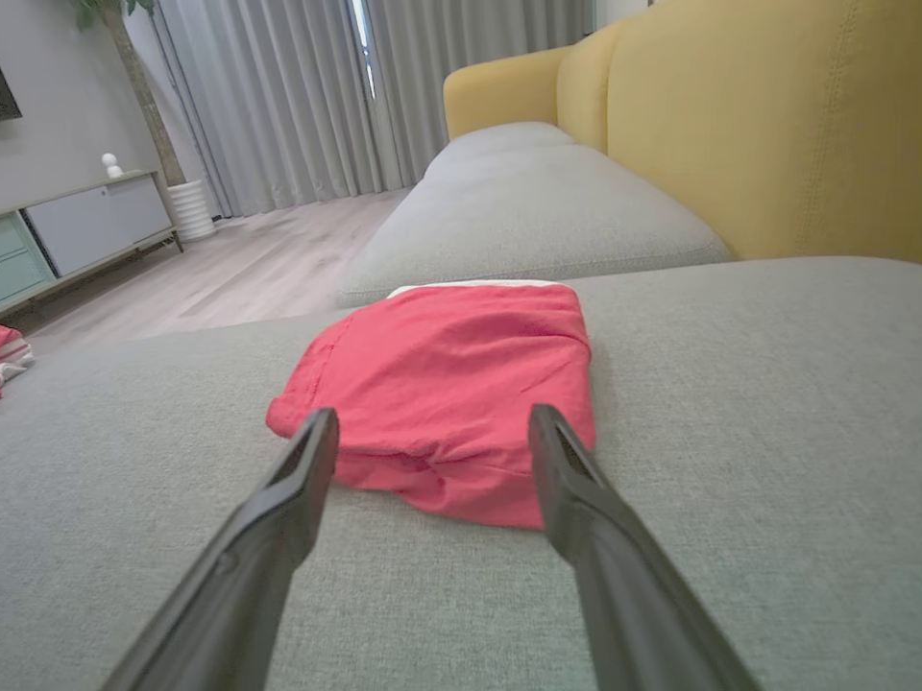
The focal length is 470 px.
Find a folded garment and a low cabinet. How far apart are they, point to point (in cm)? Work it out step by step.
Folded garment: pixel (450, 383), depth ≈ 25.0 cm
Low cabinet: pixel (4, 250), depth ≈ 189.9 cm
Difference across the image ≈ 184.9 cm
Depth difference = 189.9 - 25.0 = 164.9 cm
Distance = √(difference across the image² + depth difference²) = √(184.9² + 164.9²) = 247.7 cm
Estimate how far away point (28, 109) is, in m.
2.365
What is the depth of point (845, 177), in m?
0.478
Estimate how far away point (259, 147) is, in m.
3.632
